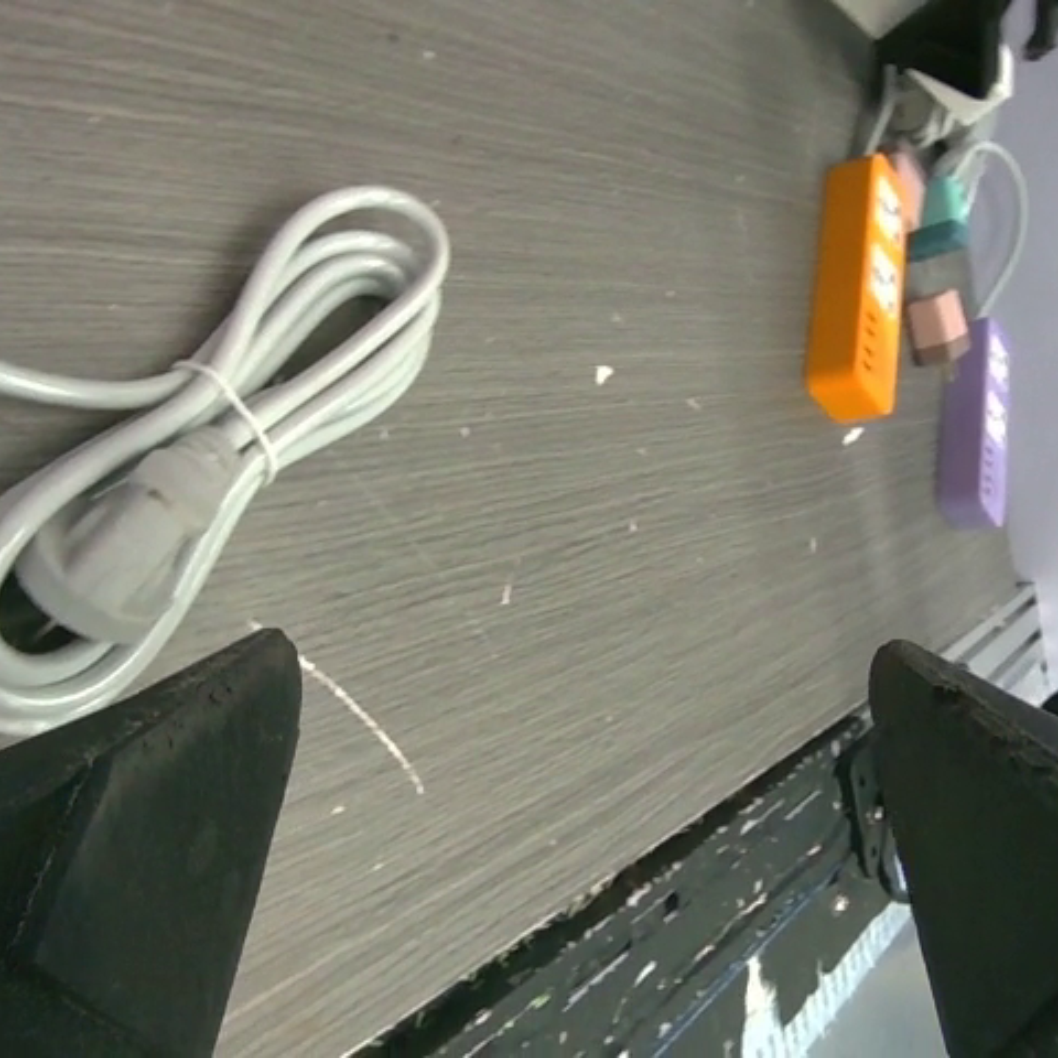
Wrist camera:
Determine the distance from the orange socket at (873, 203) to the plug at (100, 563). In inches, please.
Approximately 18.8 inches
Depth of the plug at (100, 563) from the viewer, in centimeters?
Approximately 18.9 centimeters
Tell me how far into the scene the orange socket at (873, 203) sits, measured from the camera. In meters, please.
Approximately 0.542 meters
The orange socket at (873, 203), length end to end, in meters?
Approximately 0.159 meters
